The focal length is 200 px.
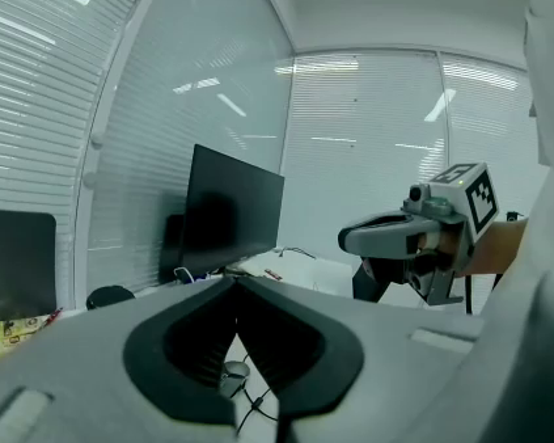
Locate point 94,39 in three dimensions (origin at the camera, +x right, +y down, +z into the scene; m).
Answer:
(-0.408, -0.410, 0.209)

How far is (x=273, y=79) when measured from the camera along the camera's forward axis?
1.11m

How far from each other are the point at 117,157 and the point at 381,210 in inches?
58.07

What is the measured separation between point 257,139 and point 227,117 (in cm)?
32.6

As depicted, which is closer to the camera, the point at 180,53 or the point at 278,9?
the point at 180,53

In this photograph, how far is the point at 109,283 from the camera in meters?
0.43

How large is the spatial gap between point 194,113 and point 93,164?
404 millimetres

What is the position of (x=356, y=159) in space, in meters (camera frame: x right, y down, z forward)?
(0.582, -0.423, 1.355)

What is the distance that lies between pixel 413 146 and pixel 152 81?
5.142ft

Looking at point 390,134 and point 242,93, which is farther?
point 390,134

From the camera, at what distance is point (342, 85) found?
1331 millimetres

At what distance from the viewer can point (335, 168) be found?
4.611ft

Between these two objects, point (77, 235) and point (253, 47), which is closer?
point (77, 235)

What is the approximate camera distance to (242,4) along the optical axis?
0.64 m

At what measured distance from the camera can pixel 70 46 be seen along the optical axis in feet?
0.55

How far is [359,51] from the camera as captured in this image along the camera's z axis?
1251mm

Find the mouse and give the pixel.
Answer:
[232,372]

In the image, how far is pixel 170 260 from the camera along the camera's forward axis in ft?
1.95
